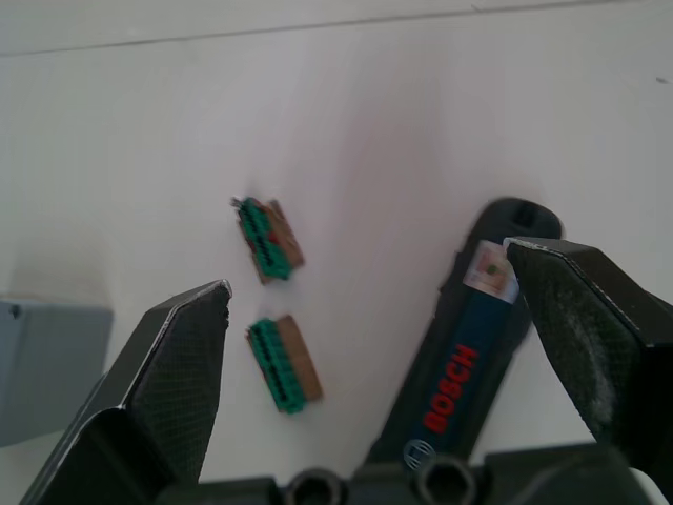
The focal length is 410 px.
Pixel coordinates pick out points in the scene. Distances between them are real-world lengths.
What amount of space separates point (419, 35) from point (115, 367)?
0.201 metres

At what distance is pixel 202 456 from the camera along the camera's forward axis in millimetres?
77

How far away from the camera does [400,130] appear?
0.196 metres

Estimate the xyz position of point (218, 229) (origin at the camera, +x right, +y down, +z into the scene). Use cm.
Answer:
(-5.9, -0.9, 20.9)

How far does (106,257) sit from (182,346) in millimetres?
174

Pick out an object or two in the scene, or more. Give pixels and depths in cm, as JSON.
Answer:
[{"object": "screwdriver", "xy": [463, 368], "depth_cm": 15.3}]

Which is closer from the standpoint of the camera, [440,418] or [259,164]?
[440,418]

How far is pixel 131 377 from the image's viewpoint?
6.4 cm

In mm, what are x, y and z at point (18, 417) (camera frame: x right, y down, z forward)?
(-132, 71, 170)

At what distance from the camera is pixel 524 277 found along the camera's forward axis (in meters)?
0.095

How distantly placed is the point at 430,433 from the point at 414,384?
18 mm

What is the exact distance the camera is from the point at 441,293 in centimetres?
17.2

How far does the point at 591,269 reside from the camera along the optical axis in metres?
0.073

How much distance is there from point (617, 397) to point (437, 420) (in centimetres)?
9.6

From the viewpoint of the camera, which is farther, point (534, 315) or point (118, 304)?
point (118, 304)

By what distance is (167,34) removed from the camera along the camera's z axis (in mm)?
253

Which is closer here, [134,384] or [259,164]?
[134,384]

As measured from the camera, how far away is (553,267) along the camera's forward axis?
0.081 m
